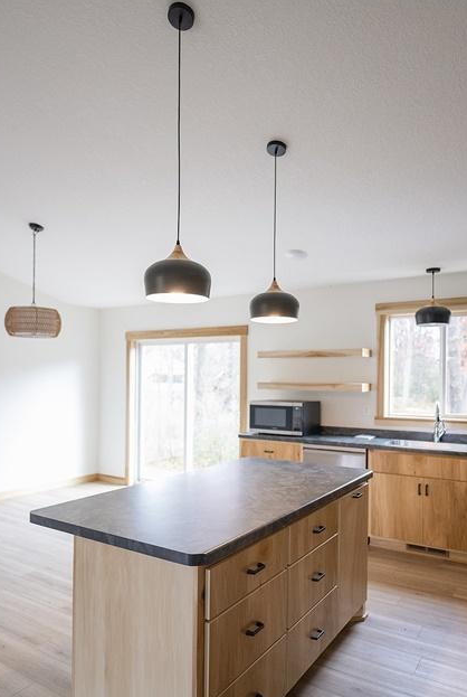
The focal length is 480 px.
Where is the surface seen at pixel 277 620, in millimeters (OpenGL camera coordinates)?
(183, -1123, -1920)

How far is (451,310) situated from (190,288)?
347cm

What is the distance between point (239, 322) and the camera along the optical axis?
5831 mm

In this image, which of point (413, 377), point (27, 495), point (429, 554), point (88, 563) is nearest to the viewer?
point (88, 563)

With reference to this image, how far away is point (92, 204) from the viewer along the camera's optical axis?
393cm

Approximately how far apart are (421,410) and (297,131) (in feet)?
9.76

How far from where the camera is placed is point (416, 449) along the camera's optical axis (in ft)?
13.1

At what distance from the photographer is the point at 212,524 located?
1.77 metres

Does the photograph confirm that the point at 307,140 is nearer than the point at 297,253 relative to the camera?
Yes

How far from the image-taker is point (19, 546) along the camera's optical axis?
411cm

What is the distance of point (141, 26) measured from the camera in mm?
2253

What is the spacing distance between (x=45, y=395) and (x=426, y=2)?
18.6 ft

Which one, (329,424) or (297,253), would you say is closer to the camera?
(297,253)

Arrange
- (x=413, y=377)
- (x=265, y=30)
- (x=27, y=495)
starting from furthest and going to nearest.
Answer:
1. (x=27, y=495)
2. (x=413, y=377)
3. (x=265, y=30)

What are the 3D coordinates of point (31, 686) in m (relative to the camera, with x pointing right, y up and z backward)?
(-0.98, -1.63, -2.22)

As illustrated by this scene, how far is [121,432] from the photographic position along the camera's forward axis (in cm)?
673

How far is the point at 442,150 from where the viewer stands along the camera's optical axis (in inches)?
111

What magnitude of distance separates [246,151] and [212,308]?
3.09 meters

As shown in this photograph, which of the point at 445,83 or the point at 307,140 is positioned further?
the point at 307,140

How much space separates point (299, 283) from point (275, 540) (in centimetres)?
361

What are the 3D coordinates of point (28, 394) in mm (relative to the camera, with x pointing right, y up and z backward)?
(-2571, -582, -6026)

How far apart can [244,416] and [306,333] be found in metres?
1.24

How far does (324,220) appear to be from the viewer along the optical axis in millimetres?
3769
